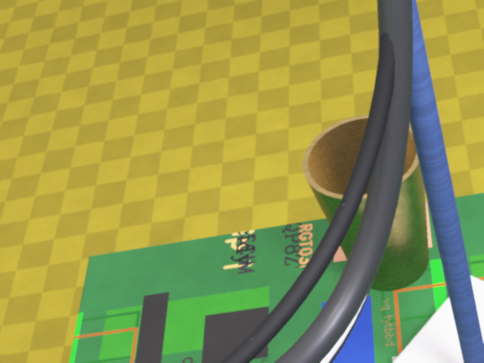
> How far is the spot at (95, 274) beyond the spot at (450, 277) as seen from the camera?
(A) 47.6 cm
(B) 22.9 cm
(B)
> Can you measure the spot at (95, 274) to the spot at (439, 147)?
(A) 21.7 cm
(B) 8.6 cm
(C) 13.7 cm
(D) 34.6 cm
(D)
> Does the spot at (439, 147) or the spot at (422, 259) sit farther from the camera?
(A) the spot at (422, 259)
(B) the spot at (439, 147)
(A)
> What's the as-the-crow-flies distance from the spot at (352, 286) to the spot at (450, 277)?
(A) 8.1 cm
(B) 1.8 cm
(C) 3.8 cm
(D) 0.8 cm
(A)
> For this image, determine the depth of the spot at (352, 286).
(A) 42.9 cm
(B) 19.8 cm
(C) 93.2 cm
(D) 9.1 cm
(A)
